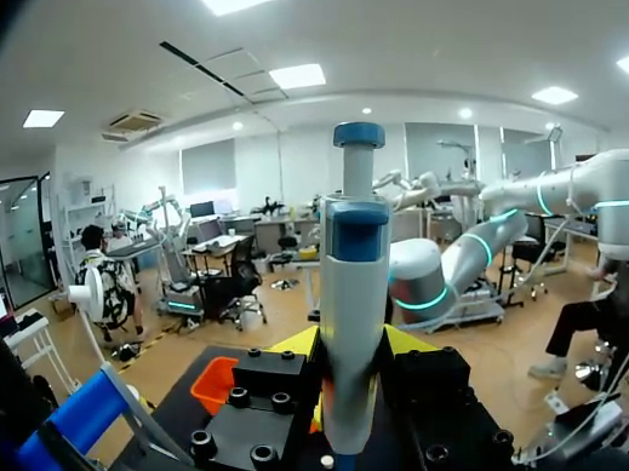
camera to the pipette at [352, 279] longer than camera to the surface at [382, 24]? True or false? False
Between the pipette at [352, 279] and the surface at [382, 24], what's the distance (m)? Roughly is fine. 2.4
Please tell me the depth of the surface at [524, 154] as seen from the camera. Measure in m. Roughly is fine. 4.1
